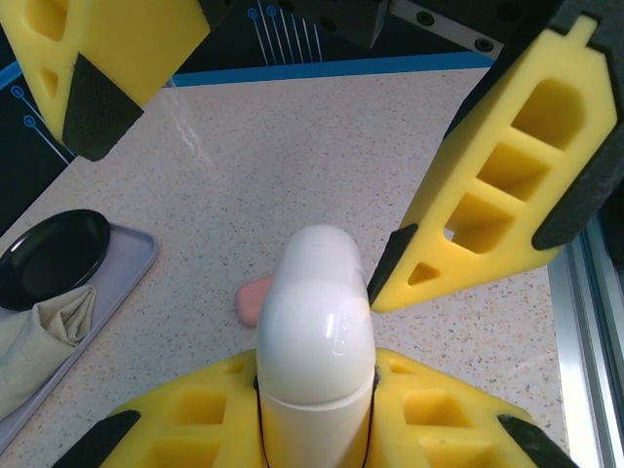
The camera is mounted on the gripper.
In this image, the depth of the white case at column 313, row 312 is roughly 6.4cm.
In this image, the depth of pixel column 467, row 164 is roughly 7.0cm.
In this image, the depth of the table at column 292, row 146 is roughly 53.5cm.
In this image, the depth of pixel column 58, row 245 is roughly 48.6cm.
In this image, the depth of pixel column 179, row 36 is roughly 10.9cm.
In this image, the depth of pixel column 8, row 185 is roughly 55.9cm.
